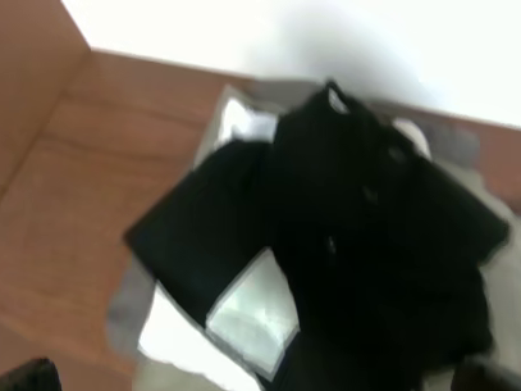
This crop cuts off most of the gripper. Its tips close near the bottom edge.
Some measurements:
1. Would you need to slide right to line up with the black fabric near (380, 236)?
yes
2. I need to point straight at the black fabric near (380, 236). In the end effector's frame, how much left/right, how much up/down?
right 3.0 in and down 1.7 in
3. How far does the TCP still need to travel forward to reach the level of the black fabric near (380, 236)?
6.3 in
